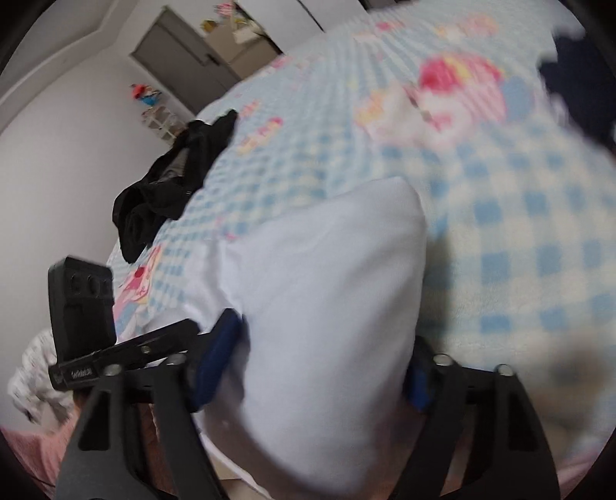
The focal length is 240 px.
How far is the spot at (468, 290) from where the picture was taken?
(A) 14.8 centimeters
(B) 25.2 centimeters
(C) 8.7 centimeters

C

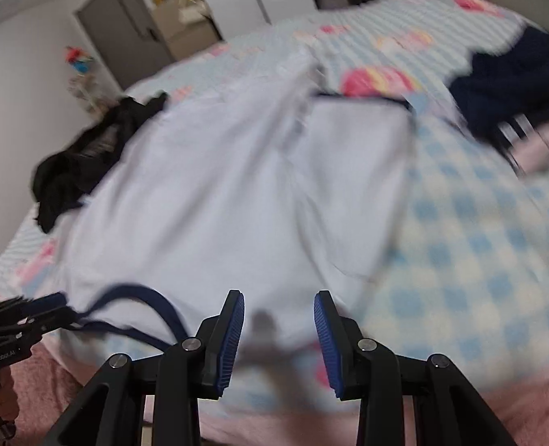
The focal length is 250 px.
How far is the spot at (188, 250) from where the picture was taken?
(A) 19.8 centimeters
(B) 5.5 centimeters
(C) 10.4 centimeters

A

